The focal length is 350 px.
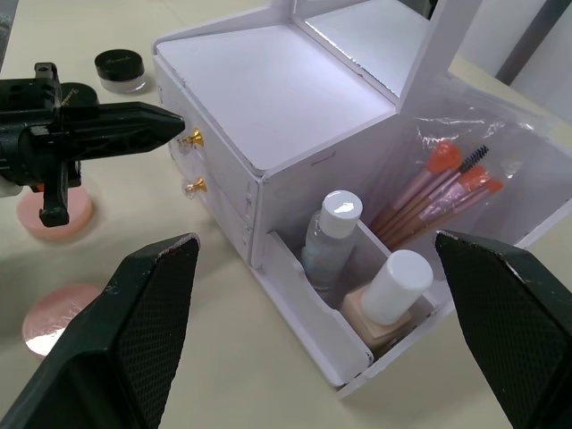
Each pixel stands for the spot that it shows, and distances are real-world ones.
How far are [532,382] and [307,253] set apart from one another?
0.580ft

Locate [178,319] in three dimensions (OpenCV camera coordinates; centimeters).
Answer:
(-2.6, 2.5, 8.2)

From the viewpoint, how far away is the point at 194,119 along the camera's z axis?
241 millimetres

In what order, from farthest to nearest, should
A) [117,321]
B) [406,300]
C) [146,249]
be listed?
[406,300] > [146,249] > [117,321]

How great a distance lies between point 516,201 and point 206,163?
0.225 m

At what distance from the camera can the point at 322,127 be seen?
23.0 cm

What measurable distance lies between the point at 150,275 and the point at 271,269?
0.200 meters

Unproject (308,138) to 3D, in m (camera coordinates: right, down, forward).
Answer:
(0.013, -0.047, 0.222)

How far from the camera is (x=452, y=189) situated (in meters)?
0.262

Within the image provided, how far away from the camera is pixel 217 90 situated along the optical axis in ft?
0.793

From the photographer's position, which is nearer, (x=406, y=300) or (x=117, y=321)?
(x=117, y=321)

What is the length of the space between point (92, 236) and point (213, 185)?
4.59 inches

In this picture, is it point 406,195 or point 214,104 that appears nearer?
point 214,104

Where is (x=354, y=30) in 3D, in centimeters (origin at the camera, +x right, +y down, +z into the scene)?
(5.8, -15.8, 30.1)

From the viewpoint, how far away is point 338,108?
243 millimetres

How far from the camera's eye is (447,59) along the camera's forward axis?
0.721 ft

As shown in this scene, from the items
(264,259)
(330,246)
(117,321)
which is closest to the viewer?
(117,321)

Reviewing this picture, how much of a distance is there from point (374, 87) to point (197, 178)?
0.519ft

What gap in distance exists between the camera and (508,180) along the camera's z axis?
0.253 metres

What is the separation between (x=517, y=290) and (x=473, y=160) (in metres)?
0.214

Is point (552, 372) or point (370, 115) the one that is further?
point (370, 115)

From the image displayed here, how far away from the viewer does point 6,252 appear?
27.1cm

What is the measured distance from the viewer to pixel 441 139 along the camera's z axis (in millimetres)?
264
